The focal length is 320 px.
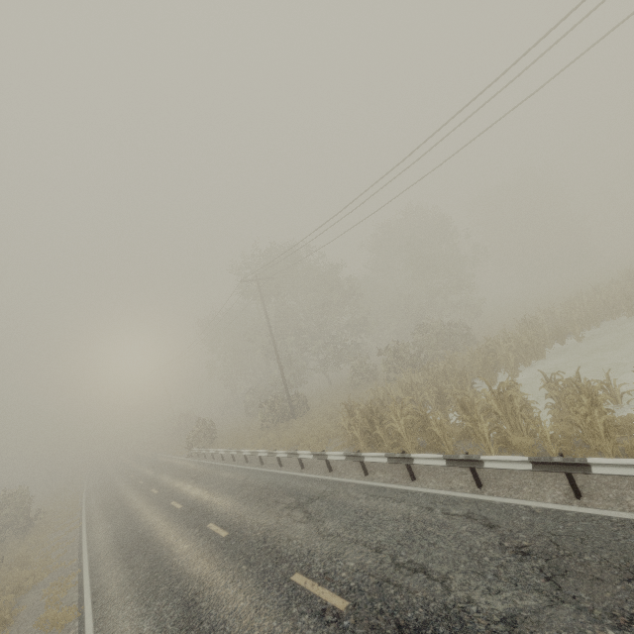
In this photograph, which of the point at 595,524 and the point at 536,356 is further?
the point at 536,356

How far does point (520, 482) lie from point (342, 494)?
4892 millimetres

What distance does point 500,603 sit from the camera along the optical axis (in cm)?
455

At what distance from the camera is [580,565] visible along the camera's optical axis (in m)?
4.69

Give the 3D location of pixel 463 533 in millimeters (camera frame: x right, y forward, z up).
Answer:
(2866, 6219, -4246)

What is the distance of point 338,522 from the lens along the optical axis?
8.26 metres

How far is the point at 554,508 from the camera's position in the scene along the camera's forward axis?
19.8 ft

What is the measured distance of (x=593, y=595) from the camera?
4191 millimetres

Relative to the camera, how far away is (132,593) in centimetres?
888

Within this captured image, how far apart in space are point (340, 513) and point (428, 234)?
34773mm

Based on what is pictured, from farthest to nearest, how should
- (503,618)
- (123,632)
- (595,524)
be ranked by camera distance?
1. (123,632)
2. (595,524)
3. (503,618)

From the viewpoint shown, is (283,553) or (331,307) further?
(331,307)

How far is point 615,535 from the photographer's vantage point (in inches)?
196

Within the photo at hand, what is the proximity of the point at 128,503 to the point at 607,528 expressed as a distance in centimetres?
2264

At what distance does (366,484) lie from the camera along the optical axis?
32.4ft

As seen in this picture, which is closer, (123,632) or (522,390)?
(123,632)

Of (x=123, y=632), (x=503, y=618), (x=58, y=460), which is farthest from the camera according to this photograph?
(x=58, y=460)
